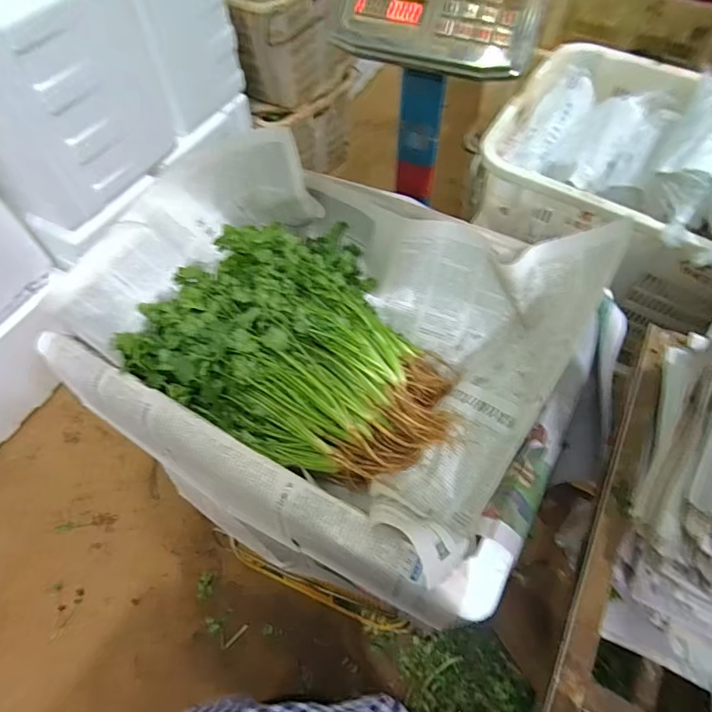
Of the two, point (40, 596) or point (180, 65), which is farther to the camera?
point (180, 65)

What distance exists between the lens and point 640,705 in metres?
0.40

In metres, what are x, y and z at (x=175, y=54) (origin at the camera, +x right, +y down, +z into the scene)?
(-0.501, -0.837, 1.293)

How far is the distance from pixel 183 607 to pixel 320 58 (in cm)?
172.0

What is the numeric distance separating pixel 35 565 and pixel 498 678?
3.857 ft

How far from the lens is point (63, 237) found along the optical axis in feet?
4.16

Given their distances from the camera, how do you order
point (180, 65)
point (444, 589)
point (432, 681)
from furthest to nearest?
point (180, 65) > point (432, 681) > point (444, 589)

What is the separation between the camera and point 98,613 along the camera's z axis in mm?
1153

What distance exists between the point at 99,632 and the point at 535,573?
3.519 feet

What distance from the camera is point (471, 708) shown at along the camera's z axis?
3.342ft

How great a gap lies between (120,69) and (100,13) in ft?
0.39

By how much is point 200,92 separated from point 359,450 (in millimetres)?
1333

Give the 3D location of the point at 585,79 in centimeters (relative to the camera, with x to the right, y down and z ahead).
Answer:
(50.6, -60.8, 102.5)

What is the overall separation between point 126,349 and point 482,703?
106.3 cm

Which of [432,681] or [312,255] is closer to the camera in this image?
[312,255]

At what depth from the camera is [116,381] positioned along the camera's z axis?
0.53m

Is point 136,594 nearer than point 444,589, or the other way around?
point 444,589

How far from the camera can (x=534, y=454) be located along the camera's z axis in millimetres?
469

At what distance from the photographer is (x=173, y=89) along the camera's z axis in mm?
1335

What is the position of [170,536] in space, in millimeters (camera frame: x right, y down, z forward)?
(-491, 479, 1234)

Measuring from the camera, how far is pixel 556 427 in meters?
0.50

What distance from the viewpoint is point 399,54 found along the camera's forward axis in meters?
0.55

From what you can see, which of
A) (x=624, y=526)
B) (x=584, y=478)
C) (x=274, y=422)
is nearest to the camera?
(x=624, y=526)
